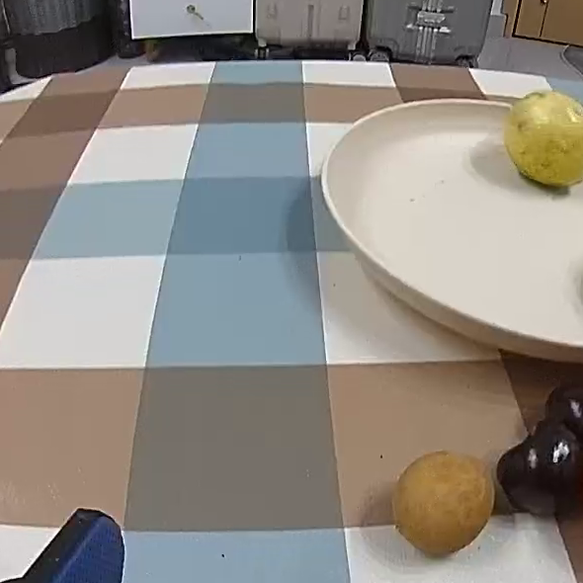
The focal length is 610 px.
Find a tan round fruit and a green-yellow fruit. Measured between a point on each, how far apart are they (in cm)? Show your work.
Tan round fruit: pixel (443, 498), depth ≈ 19.9 cm
Green-yellow fruit: pixel (547, 124), depth ≈ 37.1 cm
Gap in the image plane ≈ 21.5 cm
Depth gap = 37.1 - 19.9 = 17.2 cm
Total distance = √(gap in the image plane² + depth gap²) = √(21.5² + 17.2²) = 27.5 cm
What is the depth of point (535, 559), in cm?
21.8
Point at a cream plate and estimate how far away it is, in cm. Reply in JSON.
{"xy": [509, 262], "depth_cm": 34.0}
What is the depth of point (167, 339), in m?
0.278
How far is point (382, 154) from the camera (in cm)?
38.9
